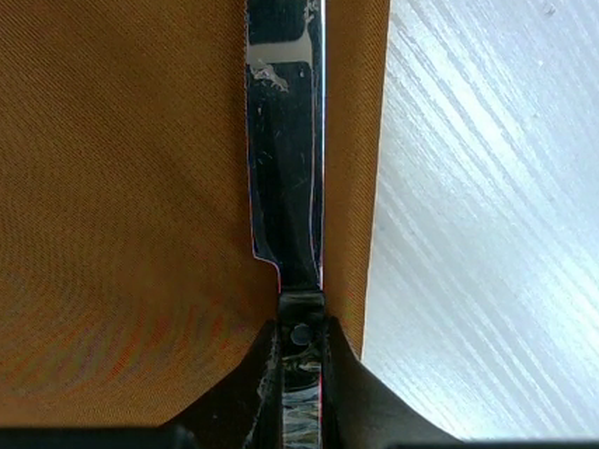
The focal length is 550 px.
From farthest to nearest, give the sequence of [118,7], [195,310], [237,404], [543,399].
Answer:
[543,399] > [195,310] > [118,7] > [237,404]

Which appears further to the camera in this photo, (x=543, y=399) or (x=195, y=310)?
(x=543, y=399)

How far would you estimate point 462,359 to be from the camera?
170 mm

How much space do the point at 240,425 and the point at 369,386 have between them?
2.7 centimetres

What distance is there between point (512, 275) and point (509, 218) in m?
0.019

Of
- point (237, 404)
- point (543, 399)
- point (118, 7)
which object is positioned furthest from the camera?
point (543, 399)

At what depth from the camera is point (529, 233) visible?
15.5 centimetres

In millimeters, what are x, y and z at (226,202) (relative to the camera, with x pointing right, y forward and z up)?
(-18, 135, 5)

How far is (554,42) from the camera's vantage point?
134 millimetres

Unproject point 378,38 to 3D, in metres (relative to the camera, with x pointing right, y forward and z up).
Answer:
(0.018, 0.126, 0.042)

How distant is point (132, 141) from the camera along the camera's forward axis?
0.418ft

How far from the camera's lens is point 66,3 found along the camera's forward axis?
116mm

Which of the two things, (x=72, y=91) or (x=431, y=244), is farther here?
(x=431, y=244)

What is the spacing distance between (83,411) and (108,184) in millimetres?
71

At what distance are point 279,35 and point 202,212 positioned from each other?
1.80 inches

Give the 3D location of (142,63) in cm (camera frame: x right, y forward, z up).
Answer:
(-3.4, 12.1, 3.5)

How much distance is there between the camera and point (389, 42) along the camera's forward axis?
12.9 cm

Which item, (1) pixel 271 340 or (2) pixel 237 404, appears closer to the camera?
(2) pixel 237 404

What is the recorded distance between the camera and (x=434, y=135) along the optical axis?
13.9cm

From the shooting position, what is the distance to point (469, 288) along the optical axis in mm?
159

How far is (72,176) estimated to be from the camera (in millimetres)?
130

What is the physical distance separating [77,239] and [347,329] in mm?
75
